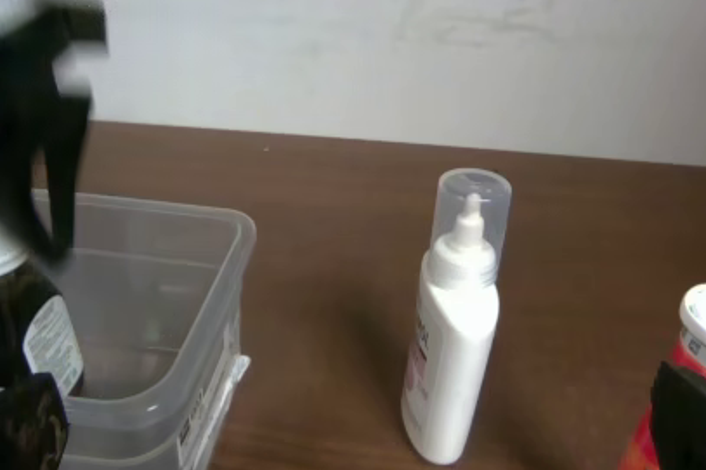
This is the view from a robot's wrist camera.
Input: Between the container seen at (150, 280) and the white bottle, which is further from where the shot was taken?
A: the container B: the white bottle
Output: A
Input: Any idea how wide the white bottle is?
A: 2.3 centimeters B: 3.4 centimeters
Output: B
